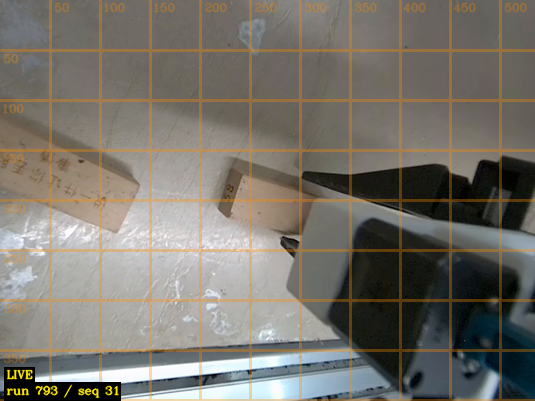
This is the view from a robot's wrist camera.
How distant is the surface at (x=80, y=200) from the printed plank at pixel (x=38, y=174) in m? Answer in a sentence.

distance from the printed plank at pixel (x=38, y=174) to the surface at (x=80, y=200) is roughly 0.020 m

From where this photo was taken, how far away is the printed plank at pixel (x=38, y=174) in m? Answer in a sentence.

The depth at the printed plank at pixel (x=38, y=174) is 0.140 m.

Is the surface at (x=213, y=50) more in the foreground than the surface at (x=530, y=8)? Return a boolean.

true

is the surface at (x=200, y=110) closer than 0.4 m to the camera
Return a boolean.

true

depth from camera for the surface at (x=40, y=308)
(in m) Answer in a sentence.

The depth of the surface at (x=40, y=308) is 0.169 m.

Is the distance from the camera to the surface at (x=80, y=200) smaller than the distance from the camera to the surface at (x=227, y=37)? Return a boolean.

true

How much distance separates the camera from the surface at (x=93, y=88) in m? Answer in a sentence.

The depth at the surface at (x=93, y=88) is 0.155 m.

